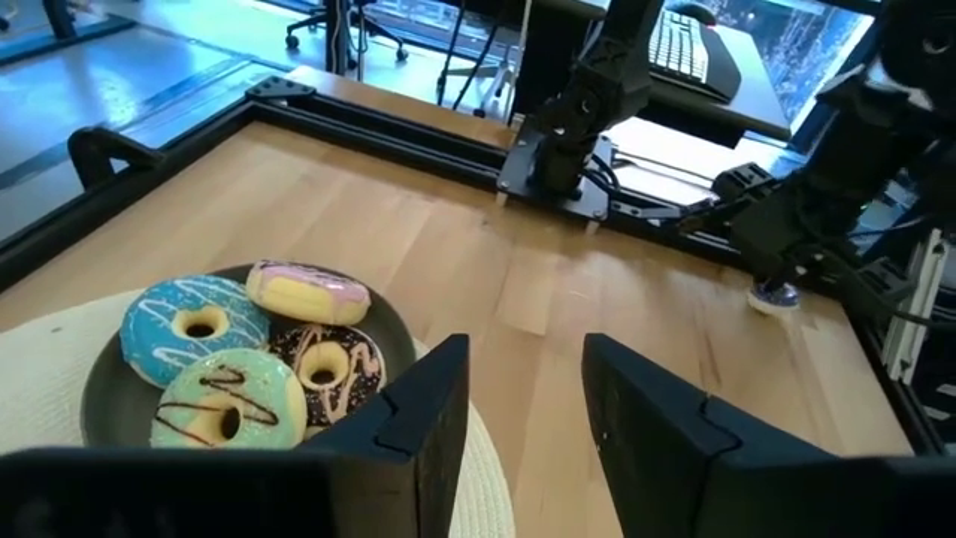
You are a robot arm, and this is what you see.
- fingertip move to the dark grey plate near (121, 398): left: 23 centimetres / down: 11 centimetres / forward: 15 centimetres
- fingertips to the dark brown donut near (330, 353): 24 centimetres
- the blue donut near (194, 319) separation from fingertips: 28 centimetres
